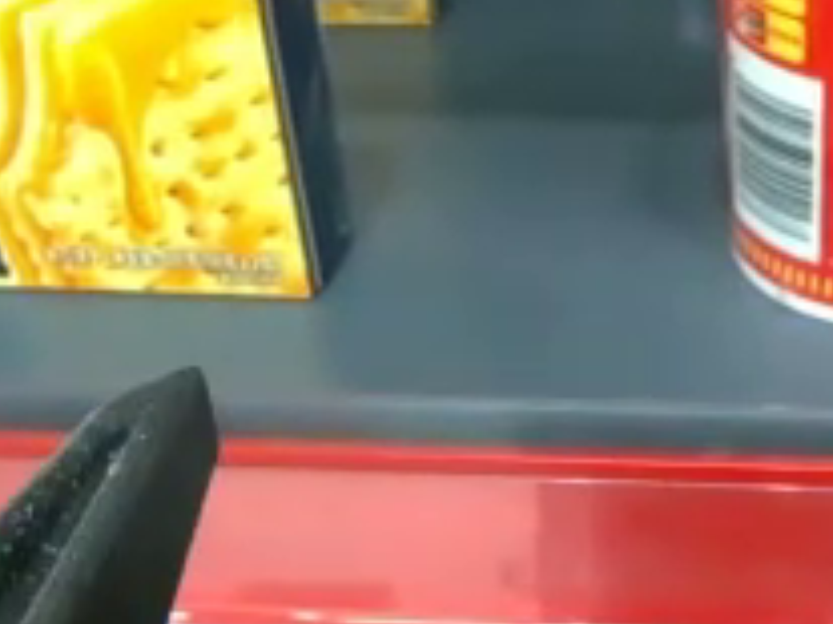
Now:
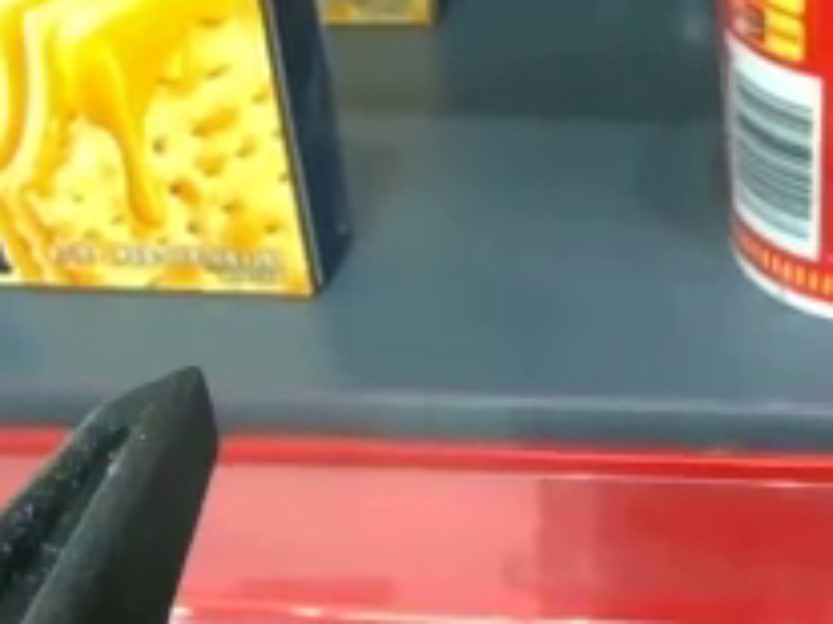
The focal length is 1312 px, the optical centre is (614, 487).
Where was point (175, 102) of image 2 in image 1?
[173, 104]
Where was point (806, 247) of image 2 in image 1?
[808, 250]
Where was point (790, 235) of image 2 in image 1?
[792, 238]
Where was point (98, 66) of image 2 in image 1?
[96, 68]
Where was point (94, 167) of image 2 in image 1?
[92, 168]
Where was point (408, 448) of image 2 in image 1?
[407, 452]
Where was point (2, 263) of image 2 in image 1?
out of view
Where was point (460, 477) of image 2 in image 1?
[460, 480]
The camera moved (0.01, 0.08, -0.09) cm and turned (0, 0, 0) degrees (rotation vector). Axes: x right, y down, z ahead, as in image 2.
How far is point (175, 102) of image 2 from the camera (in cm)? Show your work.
In image 1: (173, 104)
Lens distortion: small
Corrected for the turn = (173, 104) rotated by (0, 0, 0) degrees = (173, 104)
Shift in x = 173 - 175 = -2 px, too small to triangulate
Depth ≈ 23.9 cm
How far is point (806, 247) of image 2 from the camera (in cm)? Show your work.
In image 1: (808, 250)
Lens distortion: small
Corrected for the turn = (808, 250) rotated by (0, 0, 0) degrees = (808, 250)
Shift in y = 250 - 247 = 3 px, too small to triangulate
Depth ≈ 25.0 cm
